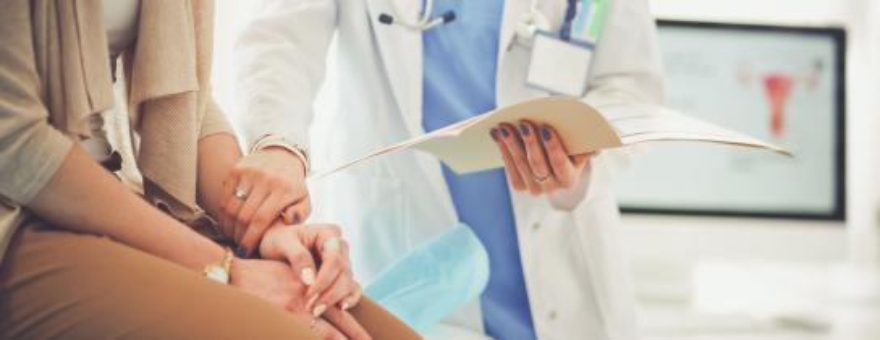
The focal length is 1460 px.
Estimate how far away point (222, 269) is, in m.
1.13
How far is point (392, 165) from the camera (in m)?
1.58
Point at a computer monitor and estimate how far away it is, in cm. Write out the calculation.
Pixel: (753, 106)
Edge pixels: (649, 212), (845, 36)
Size in the image = √((845 - 649)² + (212 - 36)²) = 263 px
Actual size ≈ 45.8 cm
Depth = focal length · actual size / size in the image = 1460 · 45.8 / 263 = 254.3 cm
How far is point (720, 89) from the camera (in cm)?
254.3
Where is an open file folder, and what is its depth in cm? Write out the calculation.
Pixel: (571, 130)
Edge pixels: (313, 175), (788, 153)
Size in the image = √((788 - 313)² + (175 - 153)²) = 476 px
Actual size ≈ 41.1 cm
Depth = focal length · actual size / size in the image = 1460 · 41.1 / 476 = 126.1 cm
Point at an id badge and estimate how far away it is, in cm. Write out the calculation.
Pixel: (560, 65)
Edge pixels: (533, 55), (588, 75)
Size in the image = √((588 - 533)² + (75 - 55)²) = 59 px
Actual size ≈ 6.2 cm
Depth = focal length · actual size / size in the image = 1460 · 6.2 / 59 = 153.4 cm
